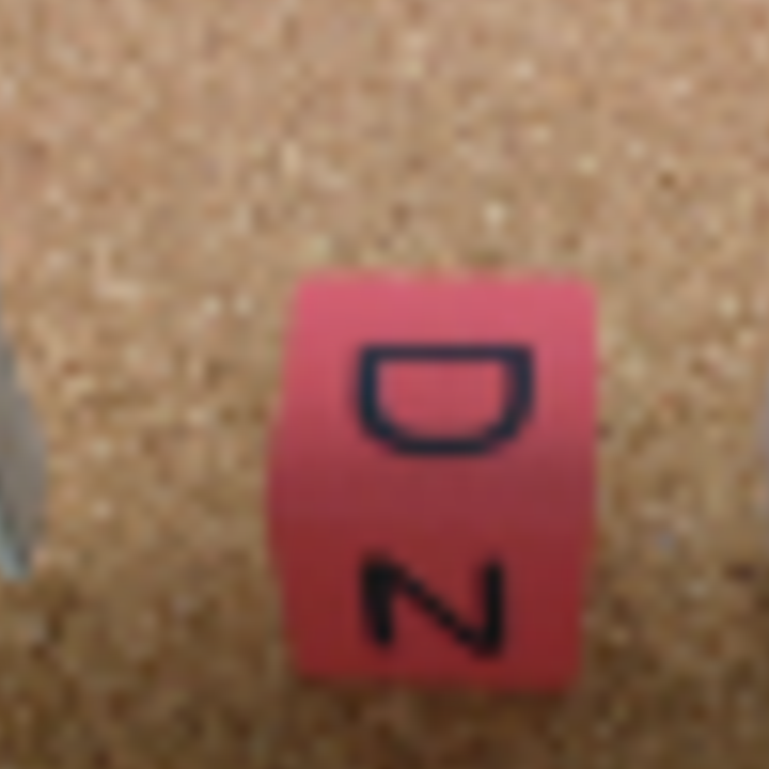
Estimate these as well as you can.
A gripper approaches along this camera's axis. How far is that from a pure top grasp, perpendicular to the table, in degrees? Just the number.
39
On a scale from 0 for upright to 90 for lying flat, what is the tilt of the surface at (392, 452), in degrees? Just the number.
76
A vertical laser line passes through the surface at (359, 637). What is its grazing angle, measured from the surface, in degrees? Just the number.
3
